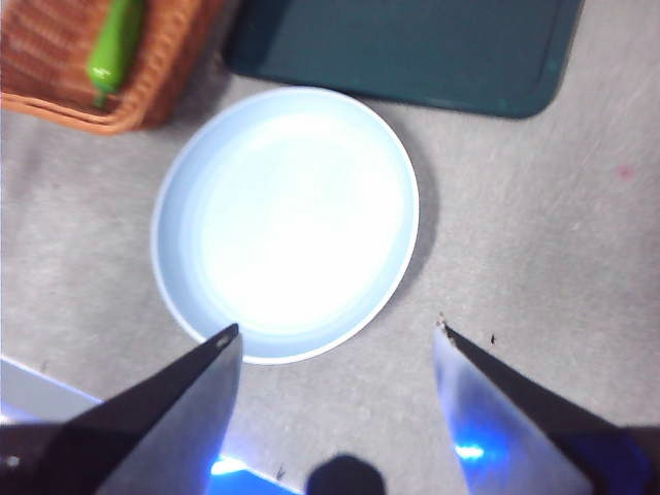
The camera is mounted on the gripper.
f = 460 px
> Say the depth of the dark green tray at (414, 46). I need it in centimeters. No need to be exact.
35 cm
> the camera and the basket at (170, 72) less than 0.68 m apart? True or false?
True
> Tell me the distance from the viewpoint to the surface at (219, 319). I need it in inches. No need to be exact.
14 in
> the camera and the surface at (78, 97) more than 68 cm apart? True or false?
False
